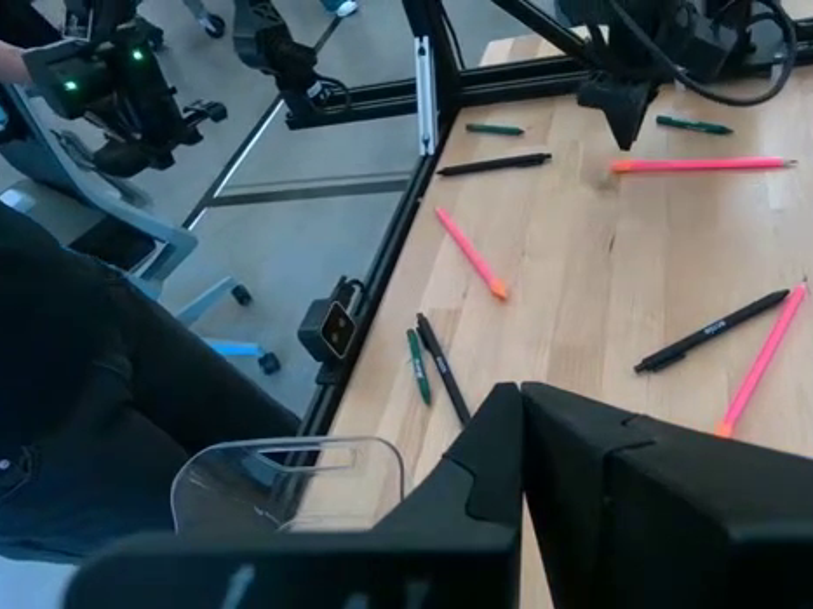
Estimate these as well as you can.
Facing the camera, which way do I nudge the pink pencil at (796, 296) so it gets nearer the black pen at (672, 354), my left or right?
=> Right
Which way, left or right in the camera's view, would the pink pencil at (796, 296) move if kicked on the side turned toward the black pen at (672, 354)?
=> Right
